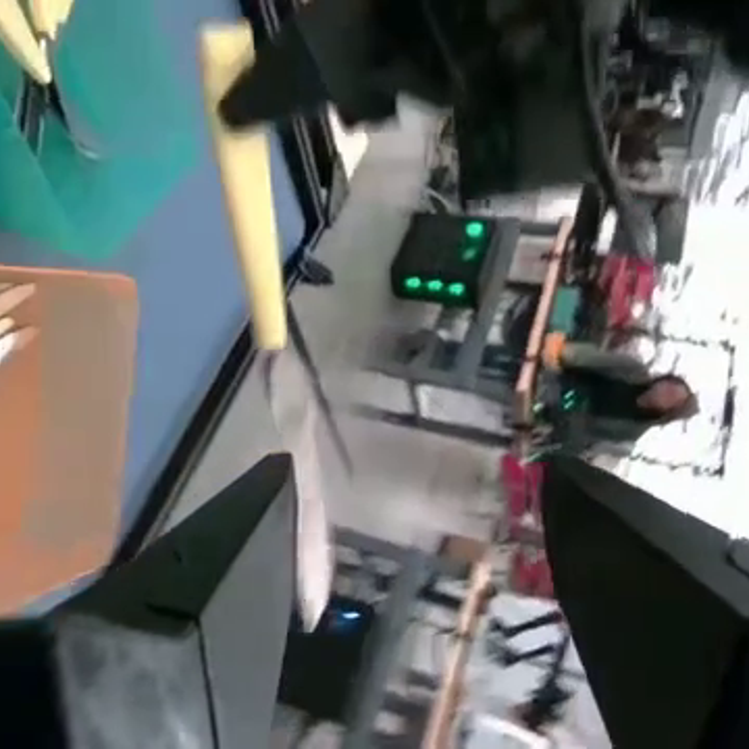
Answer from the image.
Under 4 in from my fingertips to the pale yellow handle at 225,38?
Nope.
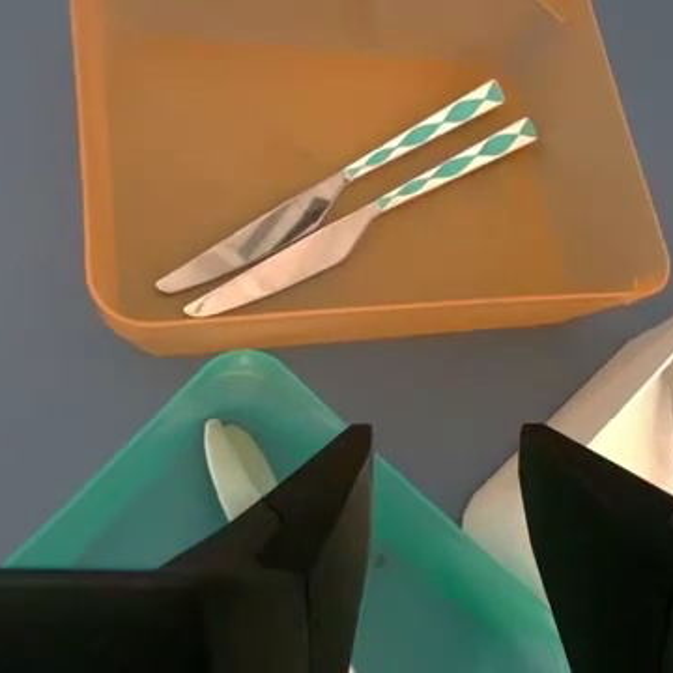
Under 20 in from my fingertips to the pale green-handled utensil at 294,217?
Yep.
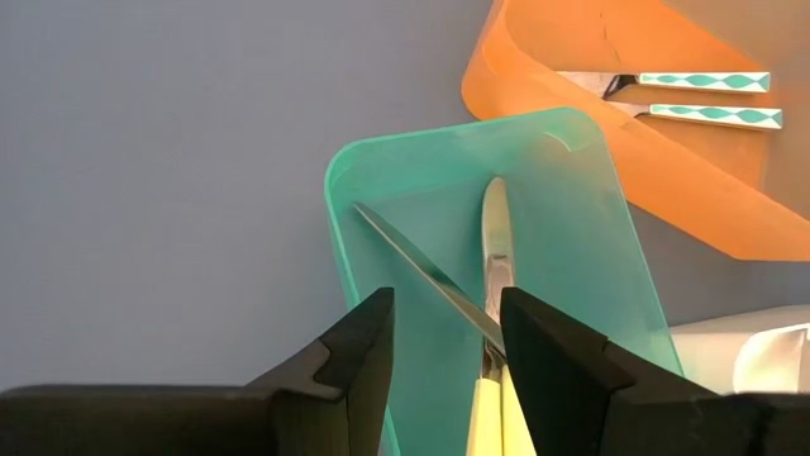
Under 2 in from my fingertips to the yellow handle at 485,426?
Nope.
